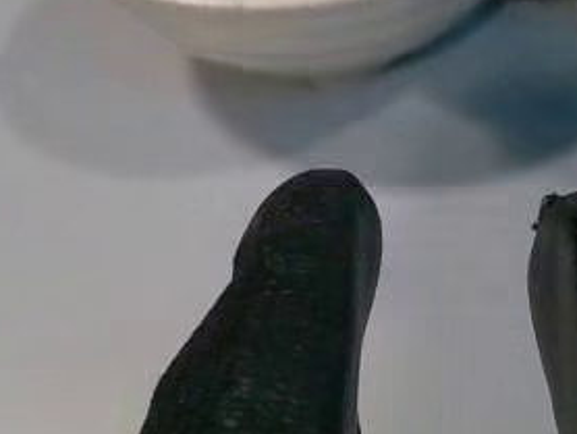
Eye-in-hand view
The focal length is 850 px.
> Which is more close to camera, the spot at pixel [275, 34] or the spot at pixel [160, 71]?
Of the two, the spot at pixel [275, 34] and the spot at pixel [160, 71], the one nearest the camera is the spot at pixel [275, 34].
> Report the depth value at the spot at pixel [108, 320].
The spot at pixel [108, 320] sits 229mm from the camera.
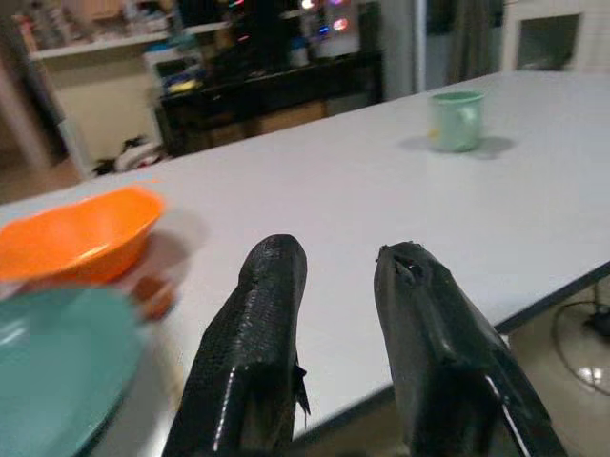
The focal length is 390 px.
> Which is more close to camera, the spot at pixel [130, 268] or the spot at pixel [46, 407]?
Of the two, the spot at pixel [130, 268] and the spot at pixel [46, 407], the one nearest the camera is the spot at pixel [46, 407].
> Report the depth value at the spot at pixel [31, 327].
The spot at pixel [31, 327] sits 318mm from the camera.
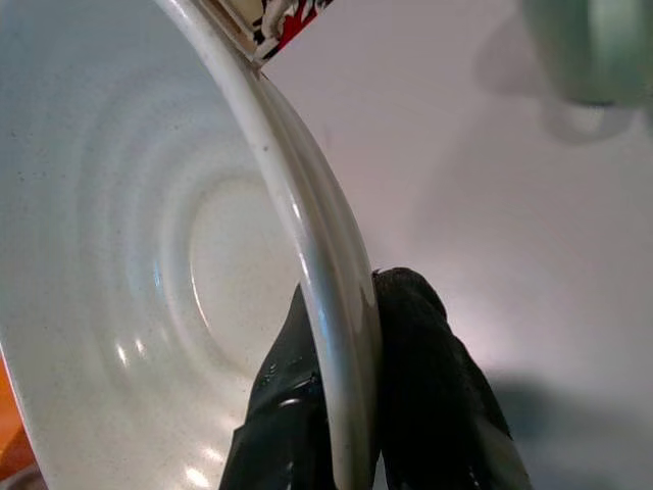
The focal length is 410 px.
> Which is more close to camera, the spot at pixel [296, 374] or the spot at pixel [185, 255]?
Of the two, the spot at pixel [296, 374] and the spot at pixel [185, 255], the one nearest the camera is the spot at pixel [296, 374].
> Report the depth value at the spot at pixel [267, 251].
The spot at pixel [267, 251] sits 128mm from the camera.
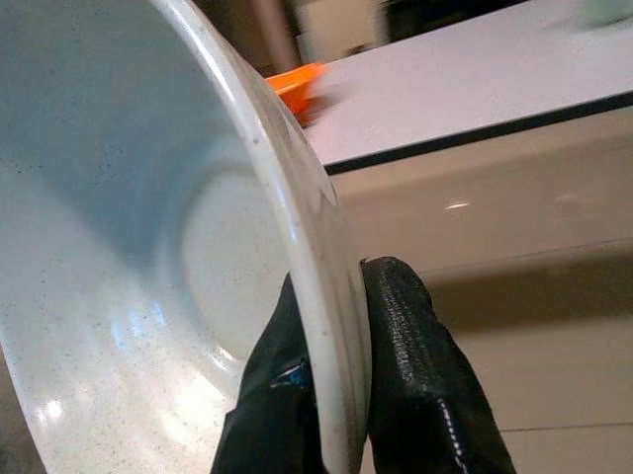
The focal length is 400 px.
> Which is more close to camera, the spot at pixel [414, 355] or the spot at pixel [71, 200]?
Of the two, the spot at pixel [414, 355] and the spot at pixel [71, 200], the one nearest the camera is the spot at pixel [414, 355].
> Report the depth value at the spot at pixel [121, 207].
The spot at pixel [121, 207] sits 147mm from the camera.
